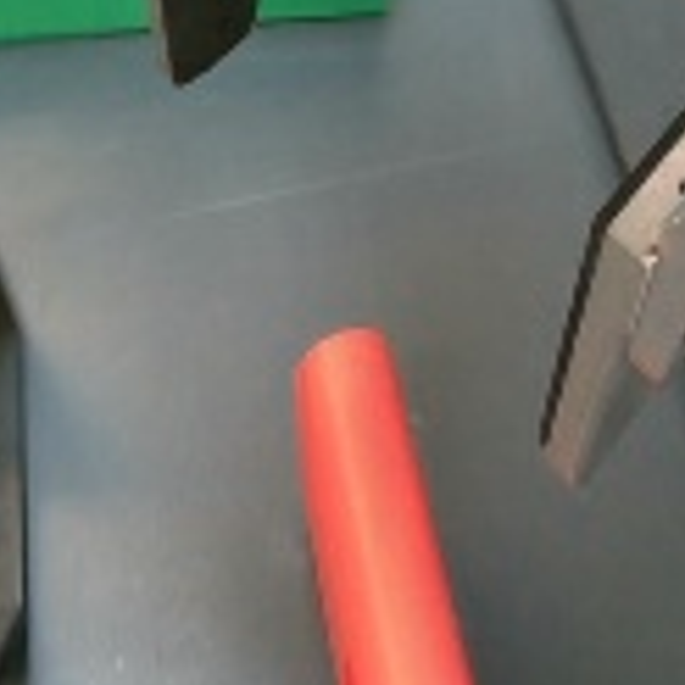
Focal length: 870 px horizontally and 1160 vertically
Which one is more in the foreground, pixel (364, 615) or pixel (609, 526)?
pixel (364, 615)
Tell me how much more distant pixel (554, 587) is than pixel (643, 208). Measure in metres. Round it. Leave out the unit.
0.13
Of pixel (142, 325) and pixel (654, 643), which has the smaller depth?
pixel (654, 643)
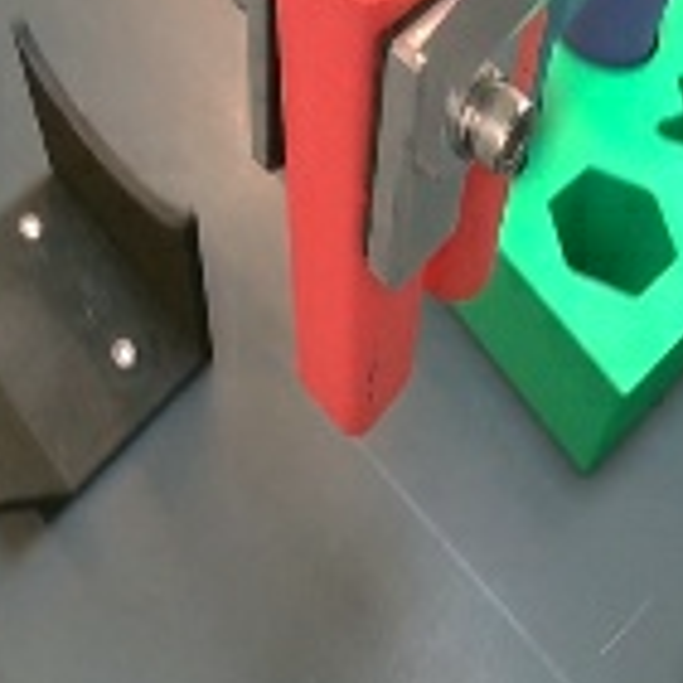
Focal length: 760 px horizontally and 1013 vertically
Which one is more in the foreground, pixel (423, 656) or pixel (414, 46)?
pixel (414, 46)
